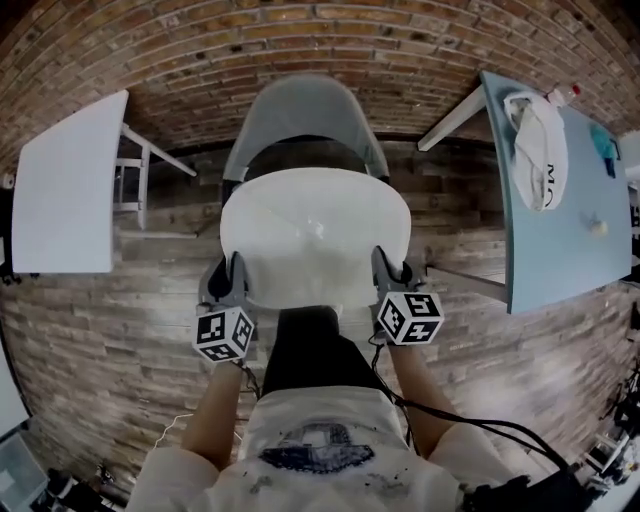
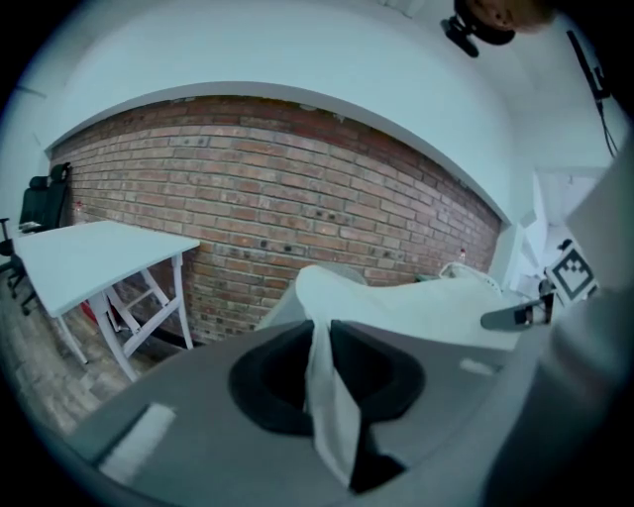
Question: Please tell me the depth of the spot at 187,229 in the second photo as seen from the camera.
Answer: 556 mm

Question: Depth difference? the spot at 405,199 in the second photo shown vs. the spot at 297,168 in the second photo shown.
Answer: 117 mm

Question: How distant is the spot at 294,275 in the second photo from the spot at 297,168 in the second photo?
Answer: 483 mm

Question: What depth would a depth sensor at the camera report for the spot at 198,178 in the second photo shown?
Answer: 517 mm

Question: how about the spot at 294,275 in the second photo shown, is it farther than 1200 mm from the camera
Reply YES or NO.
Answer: NO

